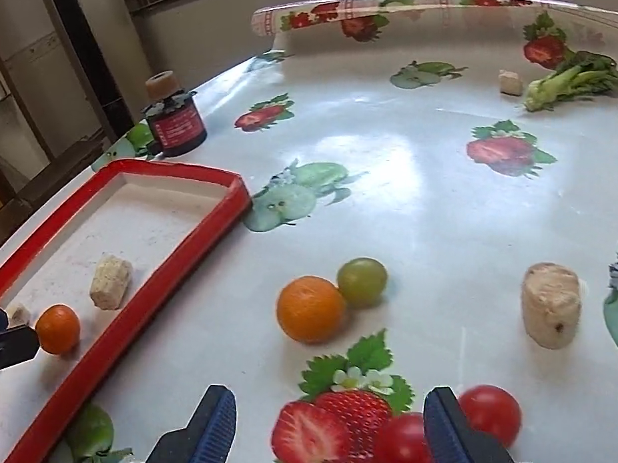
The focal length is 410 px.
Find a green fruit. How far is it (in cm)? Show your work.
Location: (362, 281)
Opposite edges: (362, 257), (362, 309)
Size in the image = 309 - 257 = 52 px
True size: about 2.8 cm
Distance from the camera = focal length * true size / size in the image = 410 * 2.8 / 52 = 22.1 cm
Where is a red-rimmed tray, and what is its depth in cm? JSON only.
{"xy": [177, 257], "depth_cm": 25.5}
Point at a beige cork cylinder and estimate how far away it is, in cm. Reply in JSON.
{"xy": [550, 305], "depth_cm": 17.3}
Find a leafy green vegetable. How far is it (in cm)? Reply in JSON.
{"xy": [577, 83], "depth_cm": 33.2}
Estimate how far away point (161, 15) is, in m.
1.58
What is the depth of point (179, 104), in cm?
38.6
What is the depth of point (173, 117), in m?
0.39
